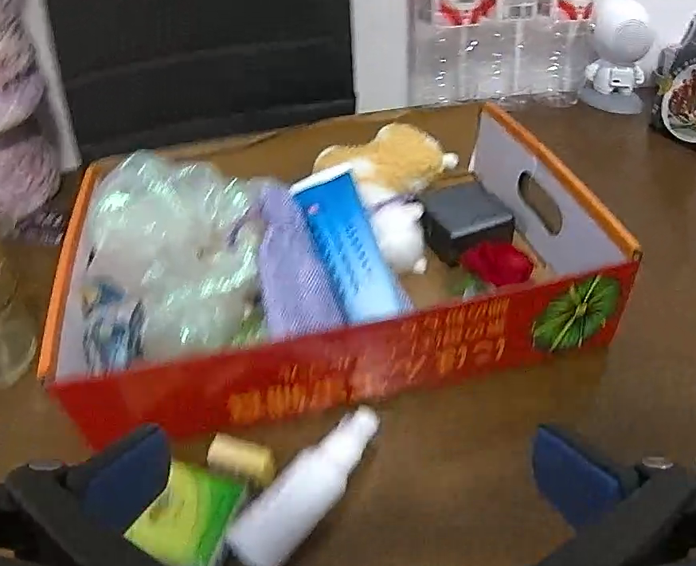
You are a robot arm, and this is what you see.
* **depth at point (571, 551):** 6.9 centimetres
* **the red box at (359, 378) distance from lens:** 30.7 centimetres
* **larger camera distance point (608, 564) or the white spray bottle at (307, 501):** the white spray bottle at (307, 501)
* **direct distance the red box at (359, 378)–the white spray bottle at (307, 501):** 7.5 centimetres
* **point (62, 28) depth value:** 40.8 centimetres
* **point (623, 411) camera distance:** 31.1 centimetres
